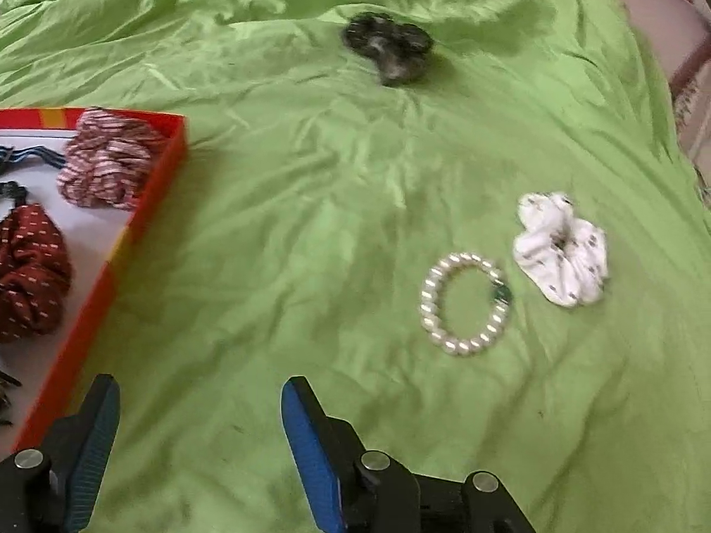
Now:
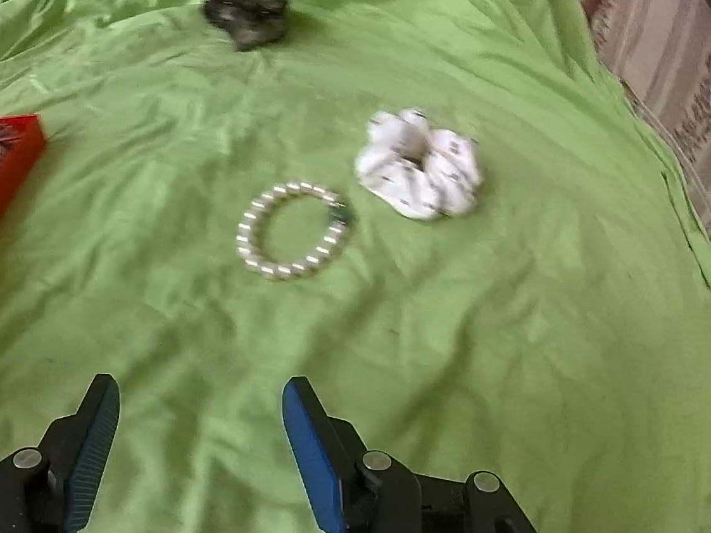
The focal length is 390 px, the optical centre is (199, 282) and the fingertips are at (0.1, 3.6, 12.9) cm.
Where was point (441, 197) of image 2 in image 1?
[581, 289]
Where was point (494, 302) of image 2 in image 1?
[607, 389]
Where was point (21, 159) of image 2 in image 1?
[166, 167]
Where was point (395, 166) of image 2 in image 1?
[549, 252]
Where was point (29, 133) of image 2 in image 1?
[176, 138]
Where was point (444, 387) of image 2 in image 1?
[570, 466]
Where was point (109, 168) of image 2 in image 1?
[279, 200]
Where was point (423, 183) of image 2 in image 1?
[570, 273]
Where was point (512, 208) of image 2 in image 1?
[619, 298]
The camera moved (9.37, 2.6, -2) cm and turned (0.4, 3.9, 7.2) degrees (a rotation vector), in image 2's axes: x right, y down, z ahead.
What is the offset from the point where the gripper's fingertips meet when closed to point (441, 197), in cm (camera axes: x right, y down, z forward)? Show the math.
In image 1: (581, 289)
Lens distortion: too large to triangulate
Depth ≈ 20.1 cm
Right of the camera ≈ 14.8 cm
Down from the camera ≈ -5.2 cm
Offset = (right, down, depth) − fingertips = (14.8, -5.2, 20.1) − (0.1, 3.6, 12.9) = (14.7, -8.8, 7.2) cm
If I closed now, would that point be between the fingertips? no
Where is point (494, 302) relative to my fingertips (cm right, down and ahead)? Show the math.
In image 1: (607, 389)
Lens distortion: too large to triangulate
Depth ≈ 17.7 cm
Right of the camera ≈ 17.0 cm
Down from the camera ≈ 1.1 cm
Offset = (right, down, depth) − fingertips = (17.0, 1.1, 17.7) − (0.1, 3.6, 12.9) = (16.9, -2.5, 4.8) cm
If I closed now, would that point be between the fingertips? no
